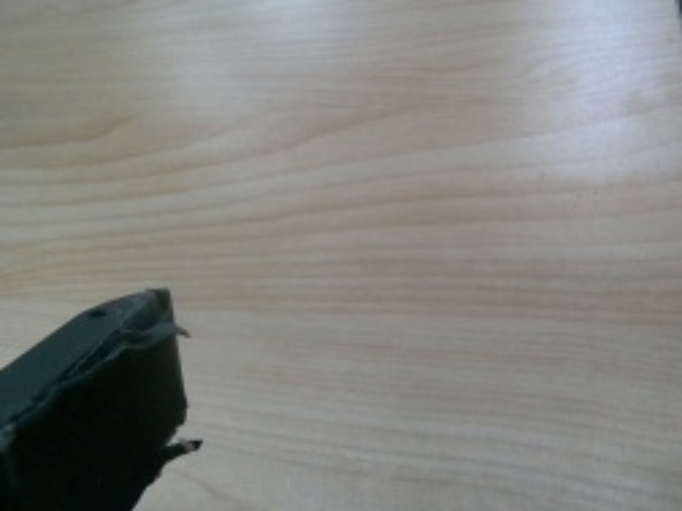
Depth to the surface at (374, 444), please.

0.126m

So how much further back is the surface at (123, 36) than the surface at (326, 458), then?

0.167m

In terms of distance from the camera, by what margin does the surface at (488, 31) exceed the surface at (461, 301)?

0.079m

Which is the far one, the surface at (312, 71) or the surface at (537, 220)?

The surface at (312, 71)

